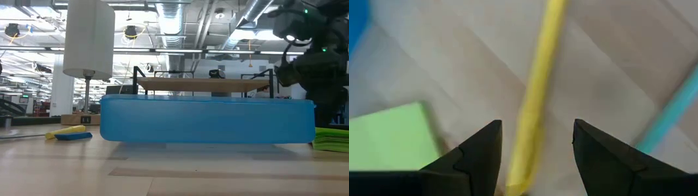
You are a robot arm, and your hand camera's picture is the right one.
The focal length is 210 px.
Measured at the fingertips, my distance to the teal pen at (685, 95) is 73 mm.
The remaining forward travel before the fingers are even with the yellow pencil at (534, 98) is 17 mm.
